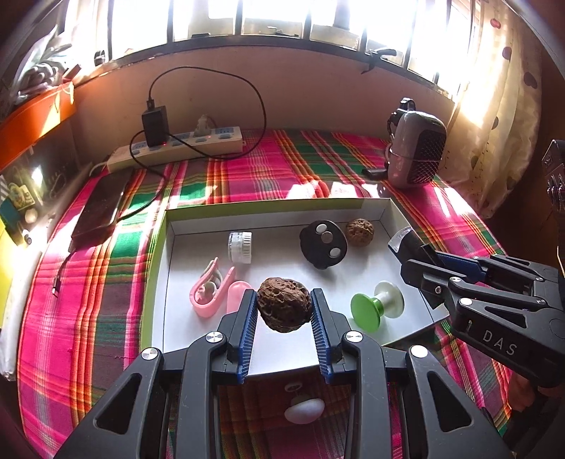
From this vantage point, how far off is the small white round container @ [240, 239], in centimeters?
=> 17.4
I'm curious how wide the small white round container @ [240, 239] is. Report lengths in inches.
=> 0.7
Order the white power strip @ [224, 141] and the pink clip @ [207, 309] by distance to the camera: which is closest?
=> pink clip
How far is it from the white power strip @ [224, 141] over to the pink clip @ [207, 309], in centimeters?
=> 28.0
